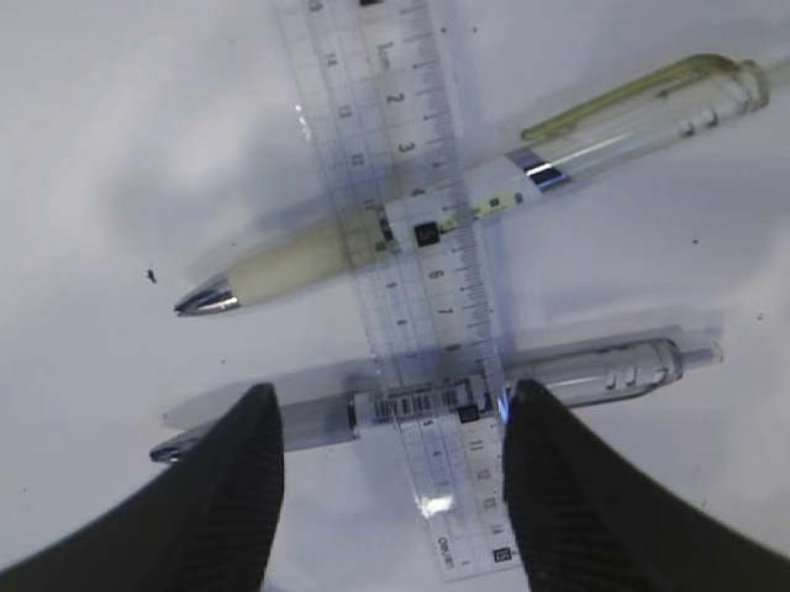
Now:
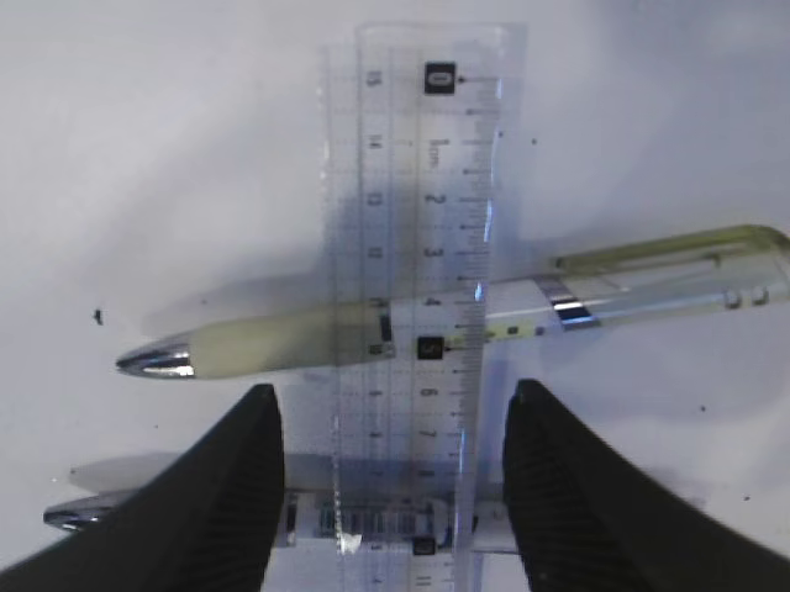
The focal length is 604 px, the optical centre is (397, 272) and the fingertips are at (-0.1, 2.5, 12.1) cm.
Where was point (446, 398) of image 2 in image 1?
[452, 276]
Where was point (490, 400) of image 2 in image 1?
[493, 270]
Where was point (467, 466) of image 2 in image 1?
[487, 334]
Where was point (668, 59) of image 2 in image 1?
out of view
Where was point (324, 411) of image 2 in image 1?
[352, 310]
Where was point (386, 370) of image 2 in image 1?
[394, 262]
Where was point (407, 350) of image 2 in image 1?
[408, 241]
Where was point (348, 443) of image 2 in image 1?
[380, 334]
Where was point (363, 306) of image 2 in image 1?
[360, 210]
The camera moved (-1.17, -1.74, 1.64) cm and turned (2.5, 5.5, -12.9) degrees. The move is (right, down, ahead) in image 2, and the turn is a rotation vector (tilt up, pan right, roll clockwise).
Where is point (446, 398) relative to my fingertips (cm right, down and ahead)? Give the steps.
Match in image 1: (452, 276)
Lens distortion: small
Without the rotation = (452, 276) rotated by (-2.5, -5.5, 12.9) degrees = (389, 308)
Disparity in y = 308 - 398 = -90 px
Pixels from centre = 308 - 272 = 36 px
Depth = (focal length · move down - pixels from centre · move ahead) / disparity = (604 · (-1.74) - 36 · 1.64) / (-90) = (-1050.96 - 59.04) / (-90) = -1110 / (-90) = 12.3 cm
Right of the camera = (x - centre x) · depth / focal length = (446 - 397) · 12.3 / 604 = 1.0 cm
Down from the camera = (y - centre y) · depth / focal length = (398 - 272) · 12.3 / 604 = 2.6 cm
From the fingertips = (right, down, depth) - fingertips = (1.0, 2.6, 12.3) - (-0.1, 2.5, 12.1) = (1.1, 0.1, 0.2) cm
Between the fingers? yes
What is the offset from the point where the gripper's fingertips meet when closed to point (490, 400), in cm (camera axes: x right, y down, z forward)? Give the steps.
Match in image 1: (493, 270)
Lens distortion: small
Without the rotation = (493, 270) rotated by (-2.5, -5.5, 12.9) degrees = (430, 311)
Disparity in y = 311 - 400 = -89 px
Pixels from centre = 311 - 272 = 39 px
Depth = (focal length · move down - pixels from centre · move ahead) / disparity = (604 · (-1.74) - 39 · 1.64) / (-89) = (-1050.96 - 63.96) / (-89) = -1114.92 / (-89) = 12.5 cm
Right of the camera = (x - centre x) · depth / focal length = (490 - 397) · 12.5 / 604 = 1.9 cm
Down from the camera = (y - centre y) · depth / focal length = (400 - 272) · 12.5 / 604 = 2.6 cm
From the fingertips = (right, down, depth) - fingertips = (1.9, 2.6, 12.5) - (-0.1, 2.5, 12.1) = (2.0, 0.1, 0.4) cm
Between the fingers? maybe
